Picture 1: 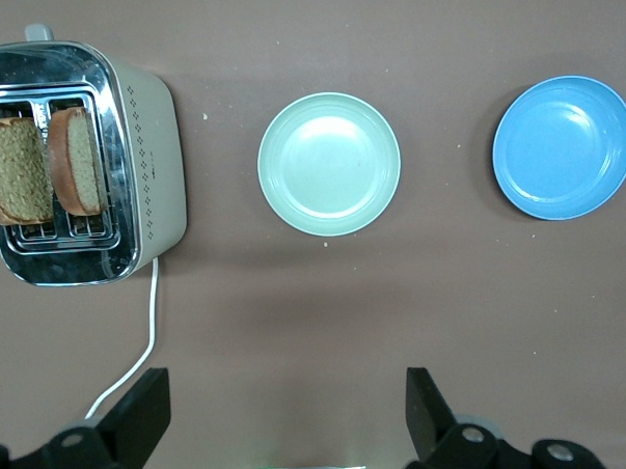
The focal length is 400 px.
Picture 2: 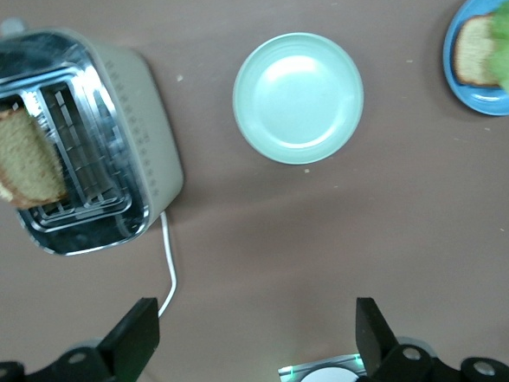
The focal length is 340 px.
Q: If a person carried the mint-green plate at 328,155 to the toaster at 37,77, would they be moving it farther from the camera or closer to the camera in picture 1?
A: closer
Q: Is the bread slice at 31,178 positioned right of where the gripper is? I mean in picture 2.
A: no
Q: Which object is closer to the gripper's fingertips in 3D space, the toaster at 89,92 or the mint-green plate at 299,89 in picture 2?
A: the toaster
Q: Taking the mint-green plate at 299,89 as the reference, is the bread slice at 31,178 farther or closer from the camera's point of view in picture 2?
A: closer
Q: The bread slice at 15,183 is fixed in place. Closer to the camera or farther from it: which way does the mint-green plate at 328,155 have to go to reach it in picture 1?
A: closer
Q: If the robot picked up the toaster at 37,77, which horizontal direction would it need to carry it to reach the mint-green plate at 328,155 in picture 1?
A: right
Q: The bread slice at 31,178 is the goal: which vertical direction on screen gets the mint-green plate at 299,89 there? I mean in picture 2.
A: down
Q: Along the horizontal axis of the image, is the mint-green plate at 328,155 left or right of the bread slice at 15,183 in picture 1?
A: right
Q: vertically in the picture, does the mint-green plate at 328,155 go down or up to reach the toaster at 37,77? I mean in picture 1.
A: up
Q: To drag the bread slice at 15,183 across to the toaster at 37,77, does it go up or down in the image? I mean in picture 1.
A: up
